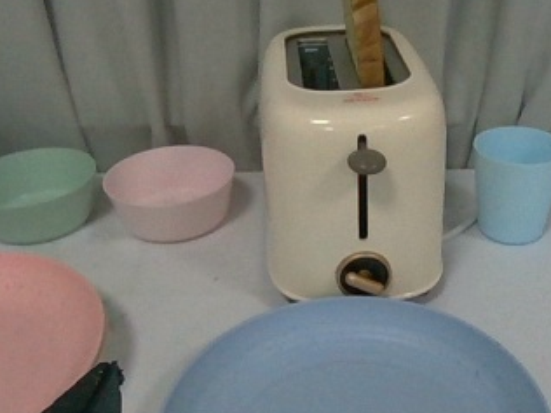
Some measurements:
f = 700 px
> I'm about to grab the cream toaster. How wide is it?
125mm
